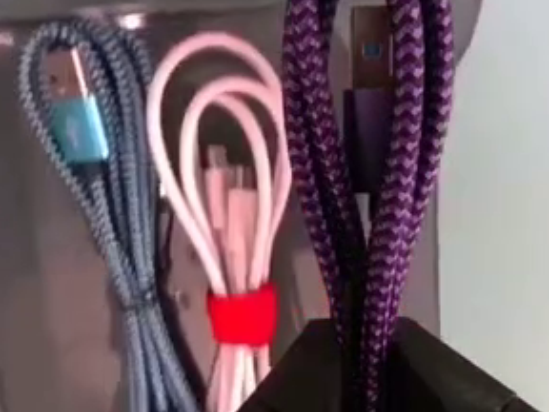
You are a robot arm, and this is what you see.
- What is the distance between the camera and the spot at <71, 73> in cm? Answer in JSON.
- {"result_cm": 17.5}
- what is distance of the spot at <48, 52> to the camera
Give it in cm. Answer in JSON.
- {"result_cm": 17.6}
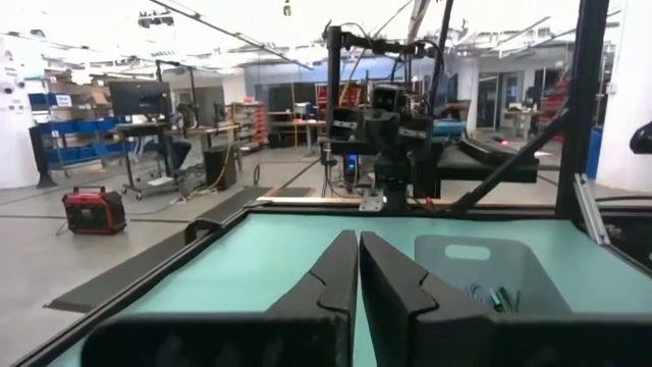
- What is the distance between the camera and the spot at <100, 217> in cm? Answer in JSON.
- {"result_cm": 270.8}
- what is distance of the spot at <330, 292> to the camera
Give it in cm. Answer in JSON.
- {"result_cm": 6.5}
